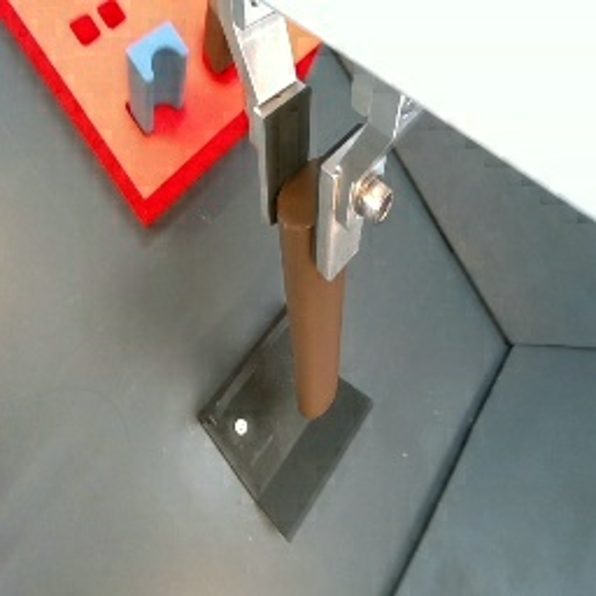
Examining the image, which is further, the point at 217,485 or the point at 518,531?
the point at 518,531

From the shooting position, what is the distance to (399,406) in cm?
39.5

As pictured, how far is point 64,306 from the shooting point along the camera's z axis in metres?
0.296

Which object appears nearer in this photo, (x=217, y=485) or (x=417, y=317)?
(x=217, y=485)

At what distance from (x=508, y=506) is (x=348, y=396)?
0.189 meters

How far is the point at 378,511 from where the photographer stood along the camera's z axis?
365mm

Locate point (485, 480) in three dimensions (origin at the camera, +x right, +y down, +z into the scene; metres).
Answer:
(0.207, 0.147, 0.384)

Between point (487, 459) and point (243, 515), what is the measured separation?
0.268m

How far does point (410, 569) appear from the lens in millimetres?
356

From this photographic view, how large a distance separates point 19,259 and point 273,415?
0.233 m

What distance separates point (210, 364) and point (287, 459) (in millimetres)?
96

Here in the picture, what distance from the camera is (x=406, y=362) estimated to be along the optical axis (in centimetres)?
40.8

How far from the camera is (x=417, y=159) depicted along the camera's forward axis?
1.447ft

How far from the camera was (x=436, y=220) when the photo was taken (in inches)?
17.83

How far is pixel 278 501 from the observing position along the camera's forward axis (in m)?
0.312

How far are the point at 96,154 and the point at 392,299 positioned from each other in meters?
0.319

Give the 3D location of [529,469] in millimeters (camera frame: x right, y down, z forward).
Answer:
(252, 136, 380)

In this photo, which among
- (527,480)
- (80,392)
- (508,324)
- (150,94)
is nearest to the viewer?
(150,94)

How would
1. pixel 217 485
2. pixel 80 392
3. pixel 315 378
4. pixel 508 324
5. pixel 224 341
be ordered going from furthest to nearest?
pixel 508 324
pixel 224 341
pixel 217 485
pixel 80 392
pixel 315 378

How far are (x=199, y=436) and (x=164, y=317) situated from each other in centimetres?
8.4

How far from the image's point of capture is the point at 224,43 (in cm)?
29.4

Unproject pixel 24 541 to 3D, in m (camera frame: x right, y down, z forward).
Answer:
(-0.194, 0.133, 0.262)

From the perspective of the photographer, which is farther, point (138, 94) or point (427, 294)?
point (427, 294)
